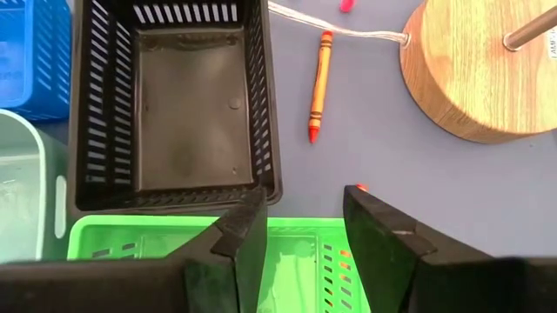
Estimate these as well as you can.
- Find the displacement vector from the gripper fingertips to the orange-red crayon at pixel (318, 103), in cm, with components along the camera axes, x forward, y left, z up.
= (10.8, -2.1, 5.8)
